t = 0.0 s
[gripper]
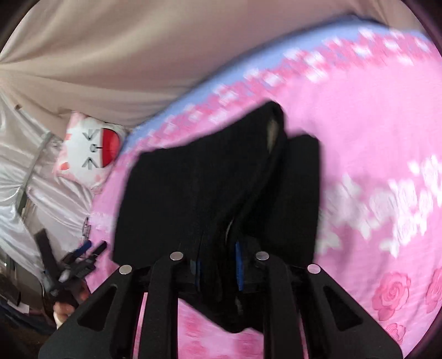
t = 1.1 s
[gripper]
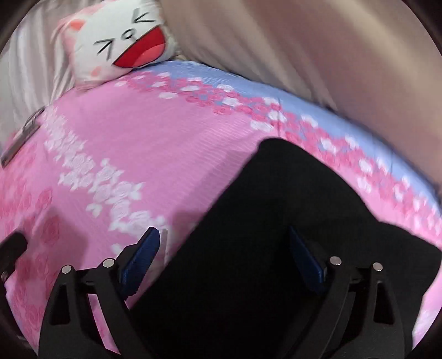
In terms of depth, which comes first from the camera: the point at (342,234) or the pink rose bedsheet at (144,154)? point at (342,234)
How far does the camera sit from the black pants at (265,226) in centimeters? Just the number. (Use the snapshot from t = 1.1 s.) 11.8
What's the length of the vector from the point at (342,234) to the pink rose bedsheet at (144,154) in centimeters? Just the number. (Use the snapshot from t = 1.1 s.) 22.1
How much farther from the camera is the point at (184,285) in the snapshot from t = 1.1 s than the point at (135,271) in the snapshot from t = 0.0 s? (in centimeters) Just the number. 2.9
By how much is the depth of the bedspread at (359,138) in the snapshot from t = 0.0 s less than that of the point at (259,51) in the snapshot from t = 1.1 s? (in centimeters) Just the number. 17.9
